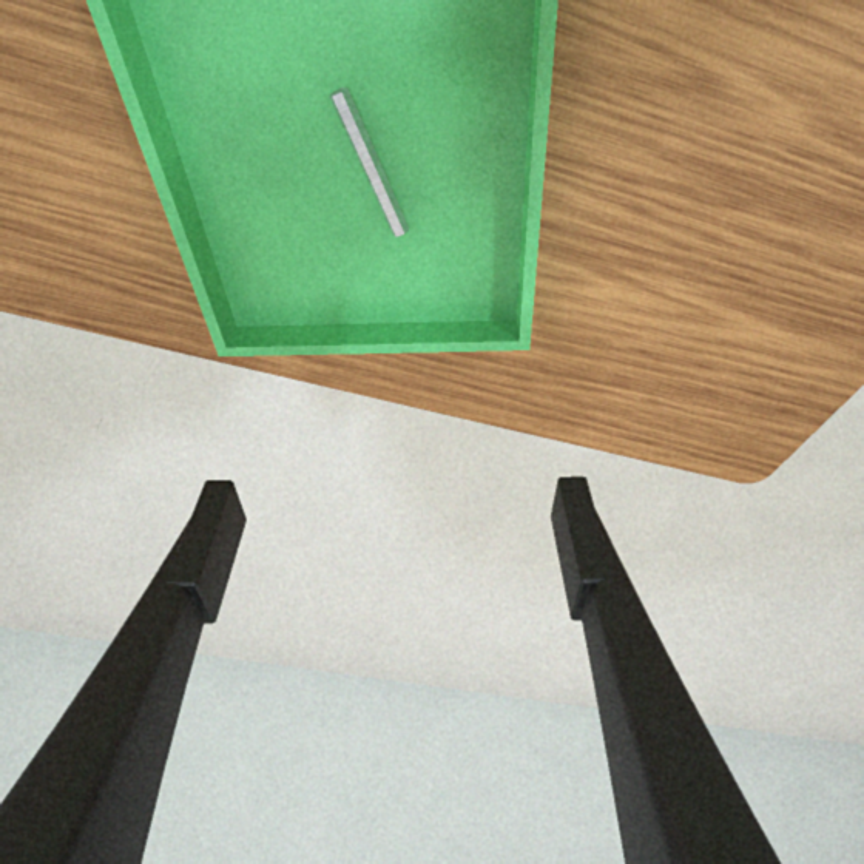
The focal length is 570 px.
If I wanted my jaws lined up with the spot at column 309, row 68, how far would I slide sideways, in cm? left: 4.1 centimetres
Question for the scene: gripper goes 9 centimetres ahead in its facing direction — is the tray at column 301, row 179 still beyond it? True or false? true
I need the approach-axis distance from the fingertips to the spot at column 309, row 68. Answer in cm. 17.7 centimetres
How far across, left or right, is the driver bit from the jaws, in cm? left: 1.8 centimetres
